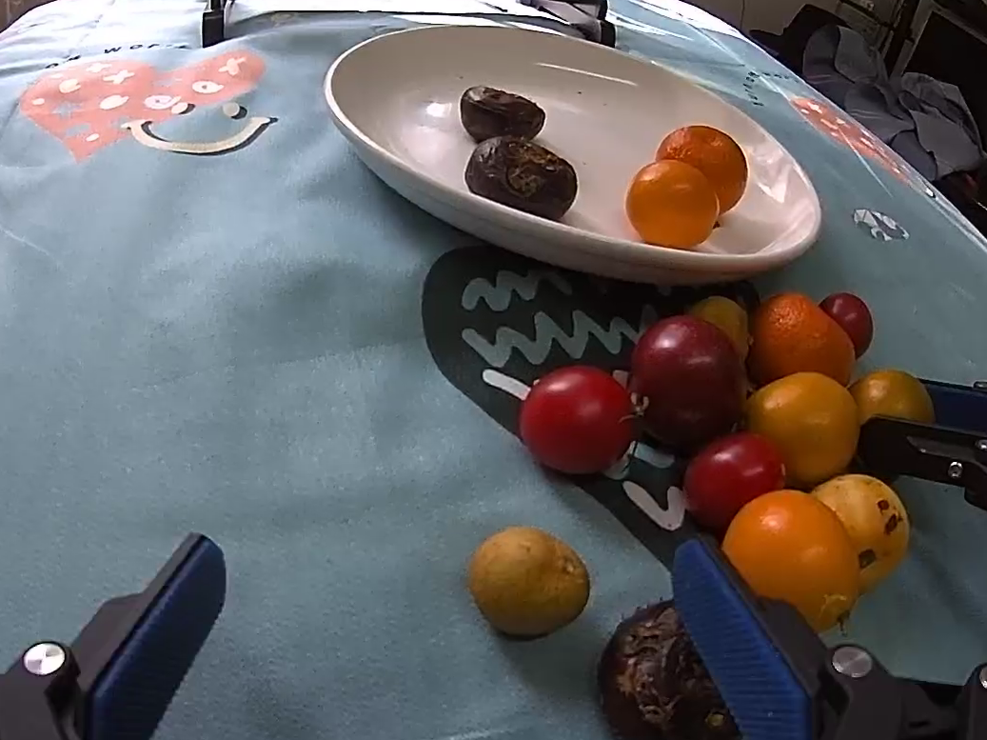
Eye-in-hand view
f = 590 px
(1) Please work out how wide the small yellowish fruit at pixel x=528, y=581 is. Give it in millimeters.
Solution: 26 mm.
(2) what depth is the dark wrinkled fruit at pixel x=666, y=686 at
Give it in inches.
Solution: 4.2 in.
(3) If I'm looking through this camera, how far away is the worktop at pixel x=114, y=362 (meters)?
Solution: 0.162 m.
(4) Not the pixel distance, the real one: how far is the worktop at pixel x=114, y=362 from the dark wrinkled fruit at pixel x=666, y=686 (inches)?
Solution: 6.9 in.
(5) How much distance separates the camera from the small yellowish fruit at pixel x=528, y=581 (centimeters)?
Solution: 12.0 cm.
